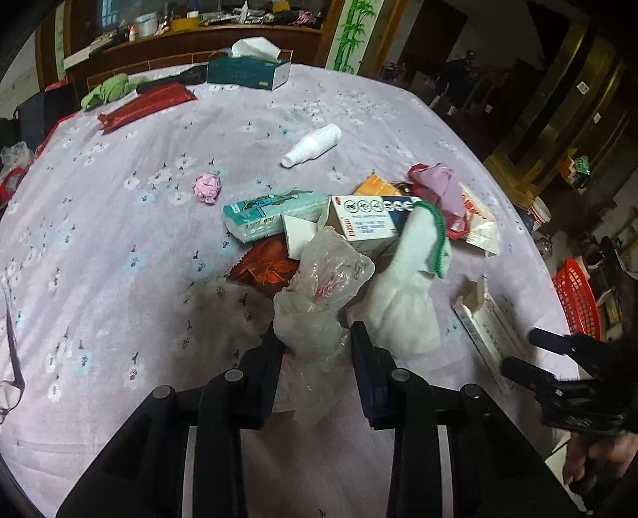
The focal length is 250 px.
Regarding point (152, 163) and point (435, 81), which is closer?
point (152, 163)

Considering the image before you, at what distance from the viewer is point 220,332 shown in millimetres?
153

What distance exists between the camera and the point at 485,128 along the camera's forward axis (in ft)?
7.031

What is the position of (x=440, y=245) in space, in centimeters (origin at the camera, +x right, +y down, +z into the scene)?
(7.9, -1.2, 14.4)

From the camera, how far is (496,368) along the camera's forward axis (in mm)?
170

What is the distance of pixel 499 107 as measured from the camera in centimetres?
201.4

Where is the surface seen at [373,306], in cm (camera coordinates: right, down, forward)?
(3.1, 2.3, 13.5)

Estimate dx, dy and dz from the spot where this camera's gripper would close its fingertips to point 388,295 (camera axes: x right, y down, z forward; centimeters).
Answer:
(4.0, -1.7, 0.3)

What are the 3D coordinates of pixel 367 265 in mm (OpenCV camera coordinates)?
(24, 0, 119)

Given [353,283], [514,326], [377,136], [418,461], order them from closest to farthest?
[418,461] → [353,283] → [514,326] → [377,136]

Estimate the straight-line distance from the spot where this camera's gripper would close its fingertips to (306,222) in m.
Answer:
0.072

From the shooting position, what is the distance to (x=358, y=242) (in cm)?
14.5

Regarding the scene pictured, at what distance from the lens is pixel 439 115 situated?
246.4 cm

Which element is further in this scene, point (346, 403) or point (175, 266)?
point (175, 266)

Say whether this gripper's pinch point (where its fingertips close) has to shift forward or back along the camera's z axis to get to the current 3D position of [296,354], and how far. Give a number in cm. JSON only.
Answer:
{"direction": "back", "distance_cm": 3.2}

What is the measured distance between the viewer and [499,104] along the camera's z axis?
199.9 cm

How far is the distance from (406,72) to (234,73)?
4.634m

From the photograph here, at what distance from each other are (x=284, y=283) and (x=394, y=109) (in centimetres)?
49.5

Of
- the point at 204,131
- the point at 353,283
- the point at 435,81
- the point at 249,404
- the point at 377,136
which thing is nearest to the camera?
the point at 249,404

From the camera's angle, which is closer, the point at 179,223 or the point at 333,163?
the point at 179,223

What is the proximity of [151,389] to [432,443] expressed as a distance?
0.163m

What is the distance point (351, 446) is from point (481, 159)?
104.22 inches

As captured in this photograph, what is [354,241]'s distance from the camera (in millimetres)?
143

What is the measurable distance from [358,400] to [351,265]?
0.321 feet

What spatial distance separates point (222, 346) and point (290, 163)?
0.609 feet

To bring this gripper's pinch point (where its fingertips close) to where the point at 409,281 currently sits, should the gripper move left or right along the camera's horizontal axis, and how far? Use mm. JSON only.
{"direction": "right", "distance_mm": 55}

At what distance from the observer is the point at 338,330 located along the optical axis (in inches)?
4.11
